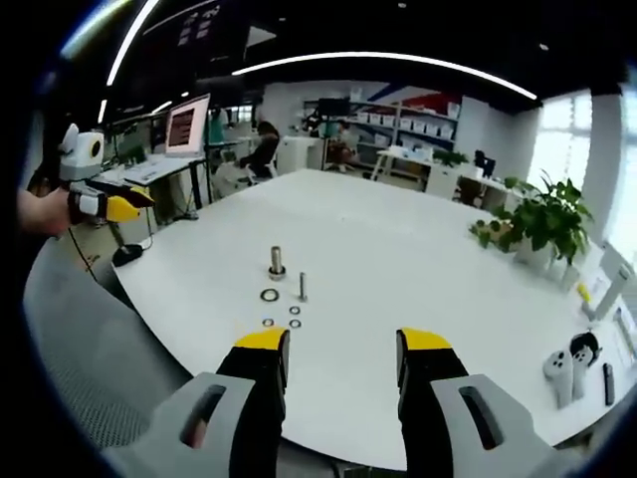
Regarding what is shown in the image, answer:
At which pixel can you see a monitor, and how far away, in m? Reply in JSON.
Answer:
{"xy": [186, 125], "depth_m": 0.600}

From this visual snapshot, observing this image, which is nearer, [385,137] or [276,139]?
[276,139]

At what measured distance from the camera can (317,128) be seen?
168.67 inches

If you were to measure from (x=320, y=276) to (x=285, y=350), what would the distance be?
335 mm

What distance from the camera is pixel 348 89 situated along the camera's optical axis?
4721 mm

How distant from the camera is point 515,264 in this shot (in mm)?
532

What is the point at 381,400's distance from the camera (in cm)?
21.0

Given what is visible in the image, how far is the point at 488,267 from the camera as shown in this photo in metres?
0.51

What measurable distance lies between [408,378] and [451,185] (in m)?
3.16

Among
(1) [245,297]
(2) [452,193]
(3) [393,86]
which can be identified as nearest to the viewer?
(1) [245,297]

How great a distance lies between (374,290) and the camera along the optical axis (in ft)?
1.32

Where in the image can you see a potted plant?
[545,224]

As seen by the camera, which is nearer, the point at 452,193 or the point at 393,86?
the point at 452,193

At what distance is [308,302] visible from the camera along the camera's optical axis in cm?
36.1

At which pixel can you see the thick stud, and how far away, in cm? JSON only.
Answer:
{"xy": [277, 262], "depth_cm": 38.9}

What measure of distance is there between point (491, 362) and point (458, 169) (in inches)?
120.25

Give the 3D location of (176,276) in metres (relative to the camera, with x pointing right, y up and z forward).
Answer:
(-0.349, -0.085, 0.357)

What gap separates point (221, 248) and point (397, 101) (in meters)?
5.69

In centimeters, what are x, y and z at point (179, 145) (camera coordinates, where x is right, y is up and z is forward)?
(-65.7, 38.5, 63.9)

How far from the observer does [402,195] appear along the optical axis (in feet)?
3.27
